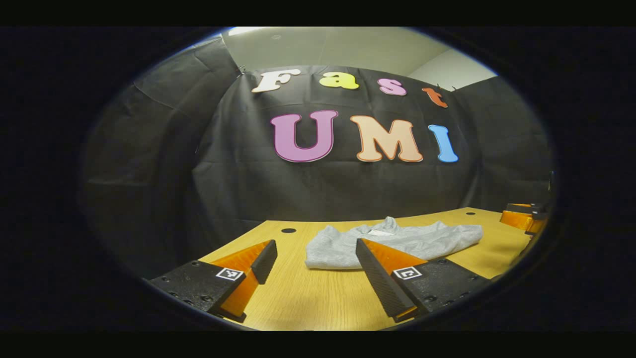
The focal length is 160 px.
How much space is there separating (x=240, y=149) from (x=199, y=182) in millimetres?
284

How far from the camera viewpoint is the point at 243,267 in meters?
0.079

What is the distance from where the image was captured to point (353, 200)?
0.695 meters

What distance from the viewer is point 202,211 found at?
62.8 cm

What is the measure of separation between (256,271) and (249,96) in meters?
0.944

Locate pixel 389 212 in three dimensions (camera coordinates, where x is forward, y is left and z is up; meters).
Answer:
(0.663, -0.322, -0.154)

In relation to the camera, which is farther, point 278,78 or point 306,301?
point 278,78

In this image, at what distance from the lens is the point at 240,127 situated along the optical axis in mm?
696

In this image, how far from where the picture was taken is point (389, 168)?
2.213 feet

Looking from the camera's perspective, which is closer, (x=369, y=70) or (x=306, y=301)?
(x=306, y=301)

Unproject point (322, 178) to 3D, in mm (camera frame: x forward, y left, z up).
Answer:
(698, -15, 23)

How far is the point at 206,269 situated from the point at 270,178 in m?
0.659

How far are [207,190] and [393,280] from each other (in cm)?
82.4

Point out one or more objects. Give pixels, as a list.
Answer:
- garment [392, 241]

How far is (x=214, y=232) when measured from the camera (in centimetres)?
63.8

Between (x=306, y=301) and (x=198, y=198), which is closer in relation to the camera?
(x=306, y=301)

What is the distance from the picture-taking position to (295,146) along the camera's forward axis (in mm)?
702

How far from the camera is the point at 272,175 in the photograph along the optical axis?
69.8 centimetres
